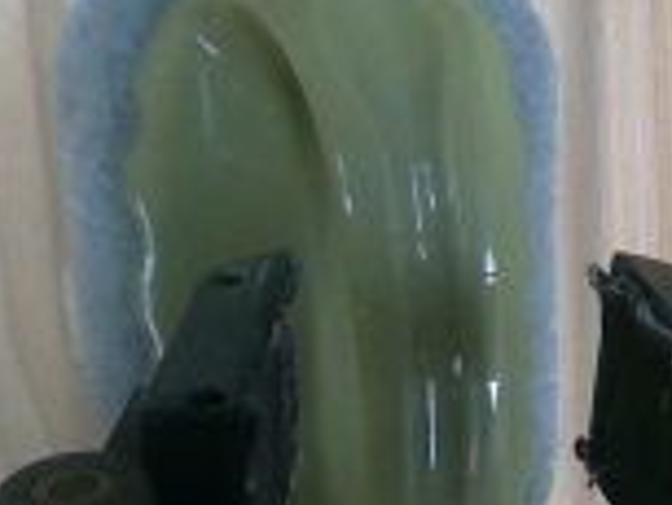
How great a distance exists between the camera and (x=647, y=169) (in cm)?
23.4

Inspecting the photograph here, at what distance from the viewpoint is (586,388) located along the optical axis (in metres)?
0.236

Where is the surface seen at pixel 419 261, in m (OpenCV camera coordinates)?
(0.010, 0.001, 0.114)

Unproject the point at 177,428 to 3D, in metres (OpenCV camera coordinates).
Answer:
(-0.012, 0.014, 0.073)

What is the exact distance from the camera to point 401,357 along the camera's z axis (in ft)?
0.375

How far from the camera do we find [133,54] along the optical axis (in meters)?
0.133

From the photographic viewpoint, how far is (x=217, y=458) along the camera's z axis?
2.89 inches

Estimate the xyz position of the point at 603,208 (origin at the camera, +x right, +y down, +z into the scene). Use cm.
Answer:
(6.5, -1.0, 22.9)

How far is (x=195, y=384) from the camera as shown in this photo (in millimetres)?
77

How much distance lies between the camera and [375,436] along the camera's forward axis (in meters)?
0.119

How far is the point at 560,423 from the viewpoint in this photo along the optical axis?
230 mm

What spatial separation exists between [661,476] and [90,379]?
110 mm

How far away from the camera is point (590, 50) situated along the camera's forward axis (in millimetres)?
221
